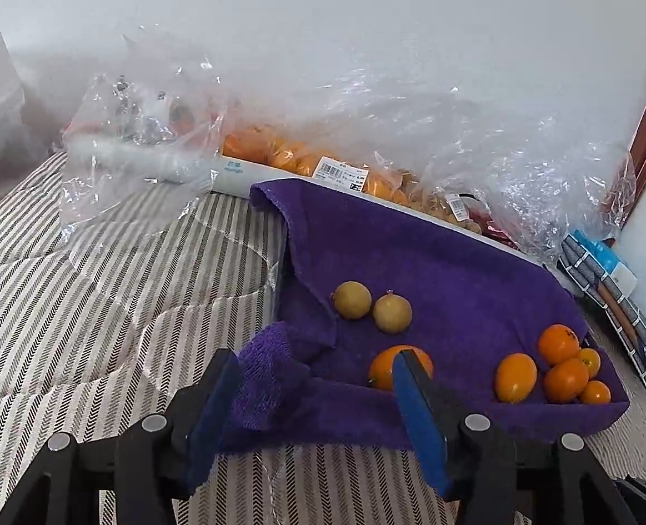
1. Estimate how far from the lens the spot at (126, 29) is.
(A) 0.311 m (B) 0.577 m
A
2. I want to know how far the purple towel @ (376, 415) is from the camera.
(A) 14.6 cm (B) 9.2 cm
A
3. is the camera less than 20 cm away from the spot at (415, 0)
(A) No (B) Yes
A
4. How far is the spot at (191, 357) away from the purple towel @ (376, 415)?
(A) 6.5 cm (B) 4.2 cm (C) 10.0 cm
C
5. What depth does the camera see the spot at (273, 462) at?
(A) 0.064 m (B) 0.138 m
B
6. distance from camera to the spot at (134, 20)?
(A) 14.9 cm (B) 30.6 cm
B
